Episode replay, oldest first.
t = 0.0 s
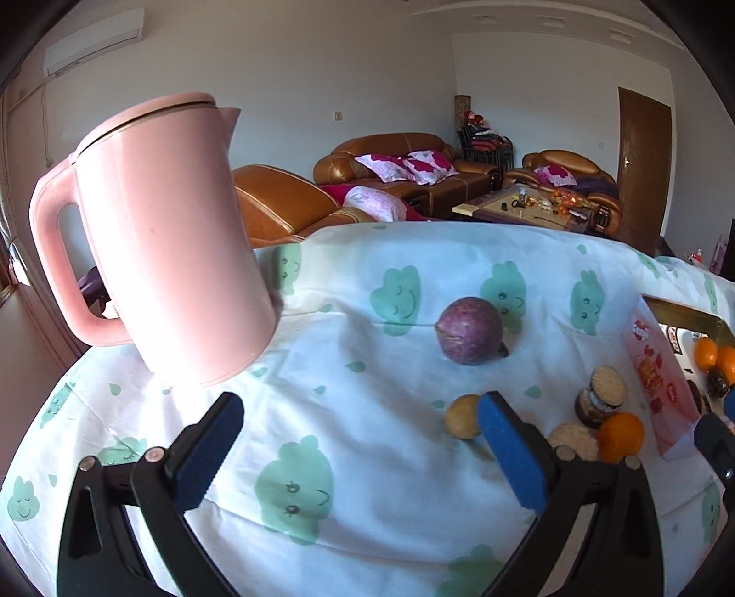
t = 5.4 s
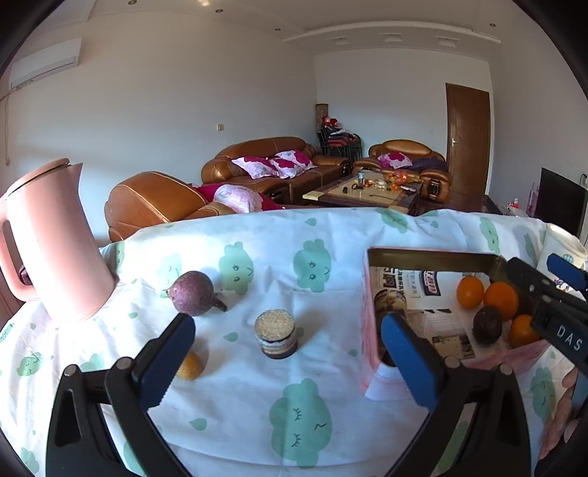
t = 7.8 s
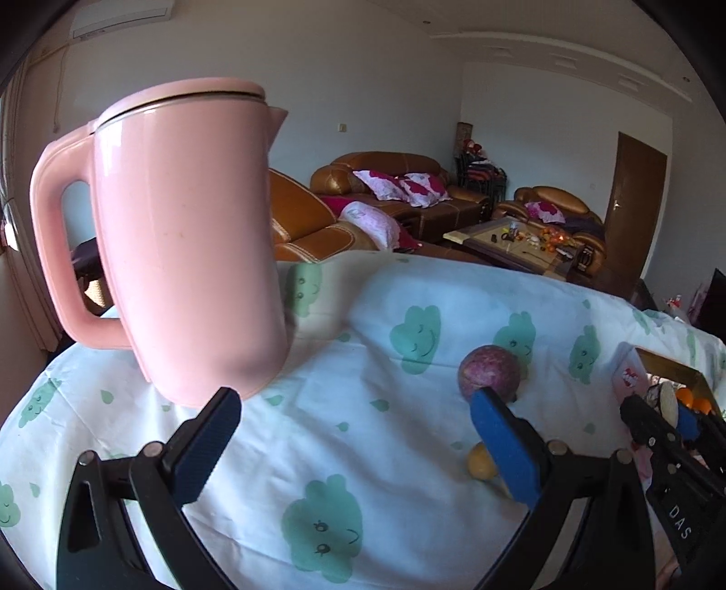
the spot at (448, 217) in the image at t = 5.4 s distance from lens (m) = 0.26
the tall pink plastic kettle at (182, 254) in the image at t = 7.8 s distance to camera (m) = 0.13
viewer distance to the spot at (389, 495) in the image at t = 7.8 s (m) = 0.14
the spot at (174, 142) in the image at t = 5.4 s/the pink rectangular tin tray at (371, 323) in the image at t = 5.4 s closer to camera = pink rectangular tin tray at (371, 323) in the image at t = 5.4 s
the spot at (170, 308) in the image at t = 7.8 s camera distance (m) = 0.14
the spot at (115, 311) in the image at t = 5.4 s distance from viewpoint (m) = 0.22
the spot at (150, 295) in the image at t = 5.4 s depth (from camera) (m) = 0.25
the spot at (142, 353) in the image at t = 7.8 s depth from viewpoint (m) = 0.16
